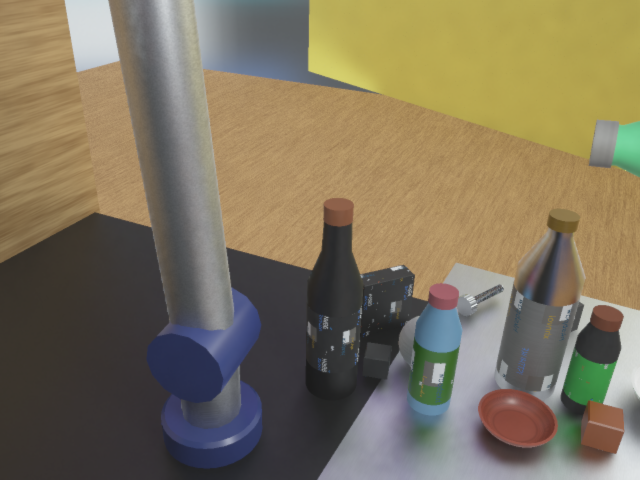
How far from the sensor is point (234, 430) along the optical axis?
592 mm

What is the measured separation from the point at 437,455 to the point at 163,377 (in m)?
0.29

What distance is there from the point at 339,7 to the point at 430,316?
528.0 cm

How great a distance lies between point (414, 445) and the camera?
62.6cm

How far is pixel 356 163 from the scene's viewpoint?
3.85 meters

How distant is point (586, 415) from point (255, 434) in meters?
0.35

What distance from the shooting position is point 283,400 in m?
0.68

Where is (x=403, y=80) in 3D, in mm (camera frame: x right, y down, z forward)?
(706, -1348, 5088)

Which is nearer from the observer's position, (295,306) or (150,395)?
(150,395)

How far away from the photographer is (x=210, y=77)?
224.48 inches

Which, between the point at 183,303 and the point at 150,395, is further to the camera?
the point at 150,395

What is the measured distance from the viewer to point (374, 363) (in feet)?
2.31

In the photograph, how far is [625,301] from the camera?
8.327ft

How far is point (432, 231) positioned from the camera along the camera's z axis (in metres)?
3.05

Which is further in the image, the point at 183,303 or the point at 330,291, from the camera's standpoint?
the point at 330,291

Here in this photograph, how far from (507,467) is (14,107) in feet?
2.67

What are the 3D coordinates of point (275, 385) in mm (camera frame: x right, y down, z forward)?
(-52, 169, 700)
